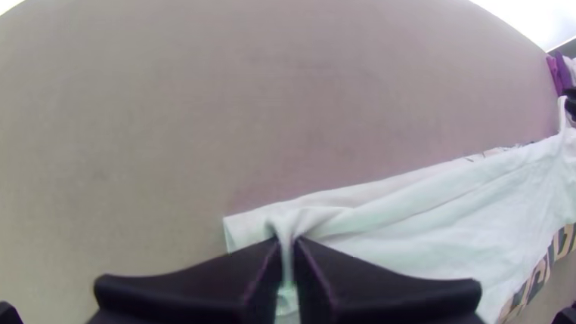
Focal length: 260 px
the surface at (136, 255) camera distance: 0.110 metres
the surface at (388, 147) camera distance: 0.156 metres
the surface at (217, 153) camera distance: 0.130 metres
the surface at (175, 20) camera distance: 0.138 metres
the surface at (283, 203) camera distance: 0.133 metres
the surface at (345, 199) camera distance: 0.137 metres
